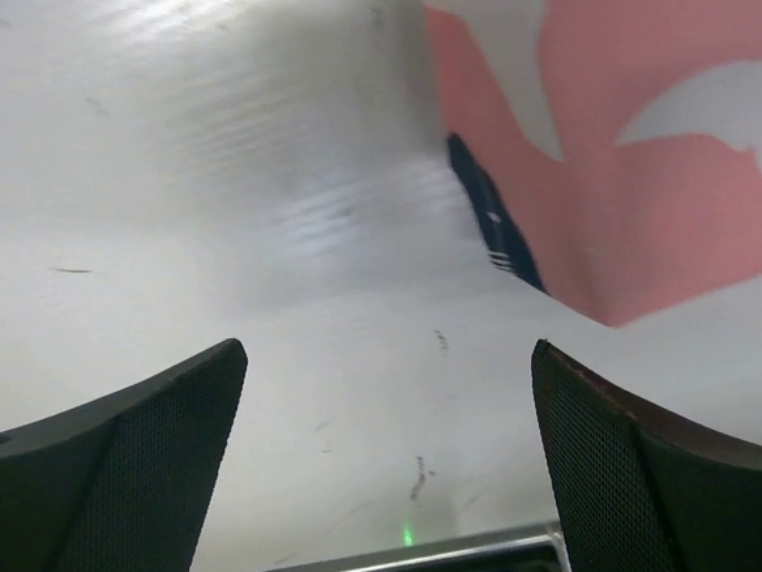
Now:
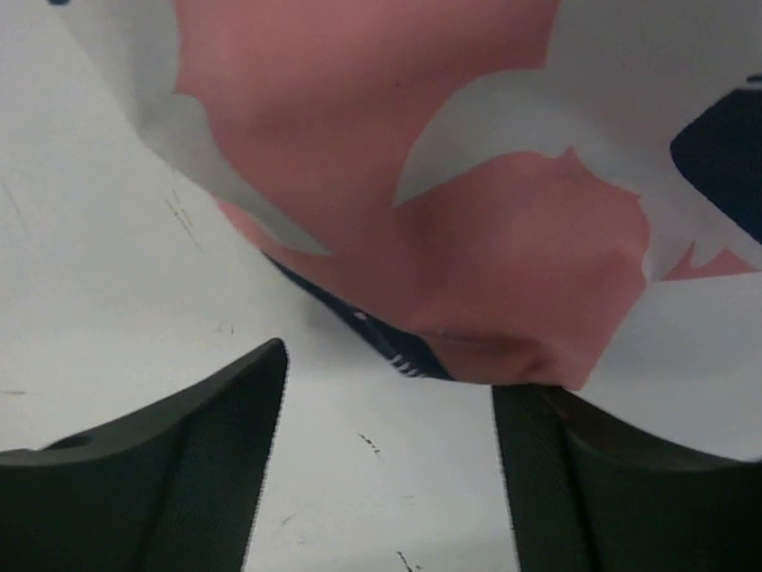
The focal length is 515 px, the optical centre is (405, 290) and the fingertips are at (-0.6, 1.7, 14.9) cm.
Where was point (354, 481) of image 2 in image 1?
[410, 379]
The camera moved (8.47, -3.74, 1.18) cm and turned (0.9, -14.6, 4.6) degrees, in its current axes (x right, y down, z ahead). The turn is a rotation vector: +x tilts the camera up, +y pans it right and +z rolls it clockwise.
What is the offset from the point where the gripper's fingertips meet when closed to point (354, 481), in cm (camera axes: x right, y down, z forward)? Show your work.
Match in image 1: (410, 379)
Lens distortion: small
With the camera's turn undone = (410, 379) rotated by (-0.9, 14.6, -4.6) degrees = (552, 385)
Parallax in x = 552 − 354 = 198 px
Pixels from centre = 552 − 405 = 147 px
Depth = (focal length × move right − pixels from centre × move ahead) ÷ parallax = (515 × 8.47 − 147 × 1.18) ÷ 198 = (4362.05 − 173.46) ÷ 198 = 4188.59 ÷ 198 = 21.2 cm
Right of the camera = (x − centre x) × depth ÷ focal length = (354 − 405) × 21.2 ÷ 515 = -2.1 cm
Down from the camera = (y − centre y) × depth ÷ focal length = (481 − 290) × 21.2 ÷ 515 = 7.9 cm
Offset = (right, down, depth) − fingertips = (-2.1, 7.9, 21.2) − (-0.6, 1.7, 14.9) = (-1.5, 6.2, 6.3) cm
If I closed now, would that point be between the fingertips? no
